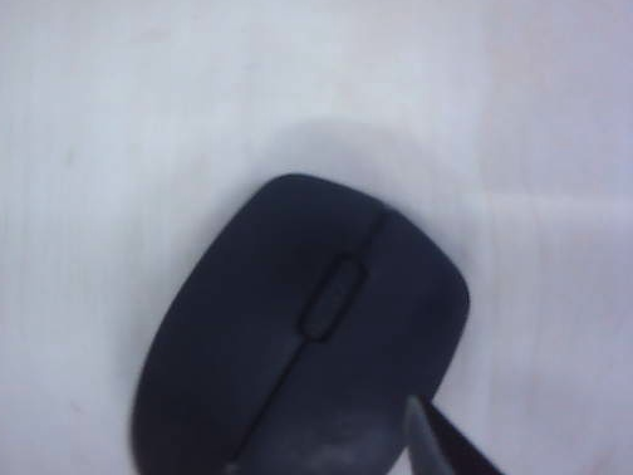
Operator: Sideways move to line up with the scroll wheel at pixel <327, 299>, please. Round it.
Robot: 0.03 m to the right
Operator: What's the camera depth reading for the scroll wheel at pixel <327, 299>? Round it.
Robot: 0.12 m
